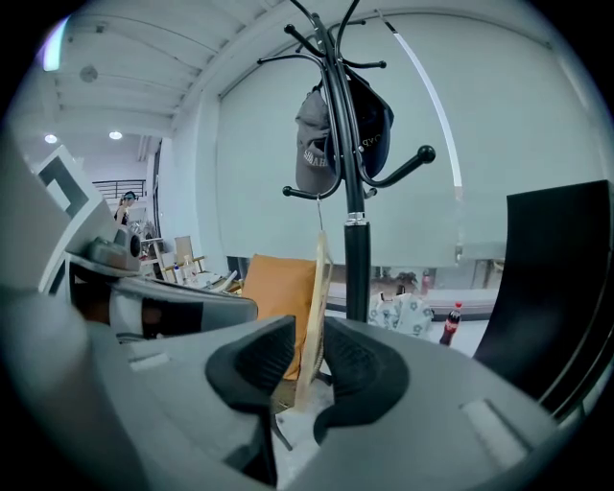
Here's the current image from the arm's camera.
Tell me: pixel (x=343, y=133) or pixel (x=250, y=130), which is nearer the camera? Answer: pixel (x=343, y=133)
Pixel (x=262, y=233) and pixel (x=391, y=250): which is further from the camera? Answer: pixel (x=262, y=233)
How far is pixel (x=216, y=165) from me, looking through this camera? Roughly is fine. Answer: 118 cm
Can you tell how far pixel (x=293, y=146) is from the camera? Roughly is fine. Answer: 77 cm
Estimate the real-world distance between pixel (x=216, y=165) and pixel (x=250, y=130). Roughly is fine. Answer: 54 cm
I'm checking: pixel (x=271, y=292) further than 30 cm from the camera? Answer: yes
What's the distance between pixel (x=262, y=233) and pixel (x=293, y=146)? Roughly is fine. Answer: 60 cm
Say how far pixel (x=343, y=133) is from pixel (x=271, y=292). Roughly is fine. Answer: 60 cm
